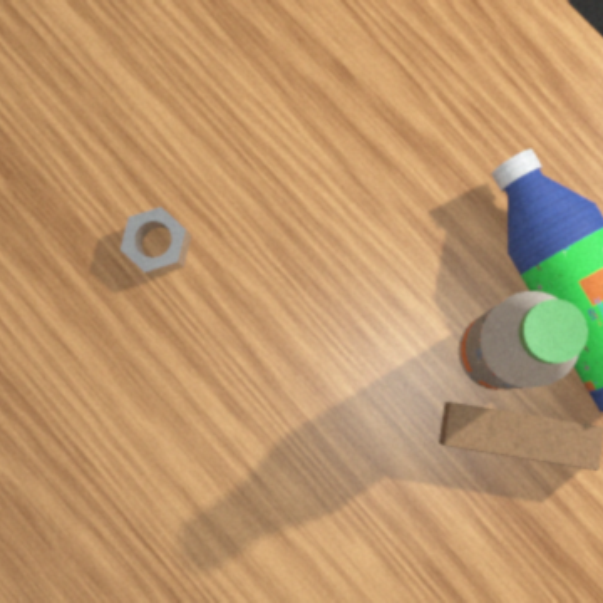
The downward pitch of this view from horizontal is 82°.
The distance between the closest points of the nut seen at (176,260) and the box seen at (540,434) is 20cm.
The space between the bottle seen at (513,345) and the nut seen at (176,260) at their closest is 19cm.
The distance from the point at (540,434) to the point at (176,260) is 26cm.
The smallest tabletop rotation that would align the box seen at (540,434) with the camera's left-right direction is 10°.
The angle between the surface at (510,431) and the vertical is 90°.
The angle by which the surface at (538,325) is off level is 0°.
